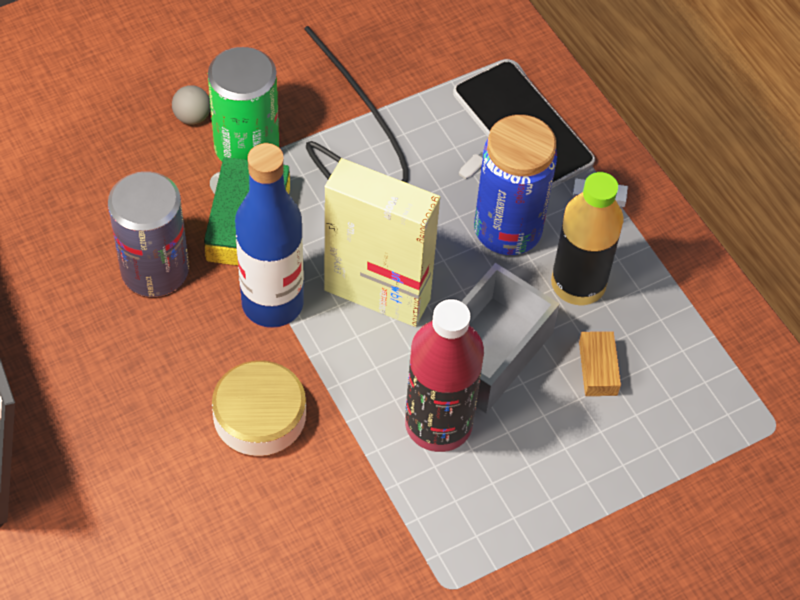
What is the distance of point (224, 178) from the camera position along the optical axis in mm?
1681

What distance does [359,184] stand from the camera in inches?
59.62

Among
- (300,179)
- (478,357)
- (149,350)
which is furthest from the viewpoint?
(300,179)

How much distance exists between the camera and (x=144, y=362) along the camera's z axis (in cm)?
161.0

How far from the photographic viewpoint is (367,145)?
5.756ft

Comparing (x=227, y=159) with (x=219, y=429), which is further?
(x=227, y=159)

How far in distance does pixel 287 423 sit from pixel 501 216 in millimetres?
289

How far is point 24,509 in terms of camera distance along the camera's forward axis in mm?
1526

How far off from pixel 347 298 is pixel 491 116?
0.872 ft

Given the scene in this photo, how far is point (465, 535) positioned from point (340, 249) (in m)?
0.287

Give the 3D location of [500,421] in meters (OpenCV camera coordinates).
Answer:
(0.093, 0.113, 1.591)

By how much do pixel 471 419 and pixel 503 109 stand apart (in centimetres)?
38.2

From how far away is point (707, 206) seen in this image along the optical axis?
275.3 cm

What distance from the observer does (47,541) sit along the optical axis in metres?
1.510

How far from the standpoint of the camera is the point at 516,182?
5.185ft

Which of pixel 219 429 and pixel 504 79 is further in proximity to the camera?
pixel 504 79

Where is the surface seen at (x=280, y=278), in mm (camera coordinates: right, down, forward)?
(-109, -20, 1564)

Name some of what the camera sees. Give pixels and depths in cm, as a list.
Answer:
- box [379, 241]: 154.6 cm
- can [259, 408]: 154.9 cm
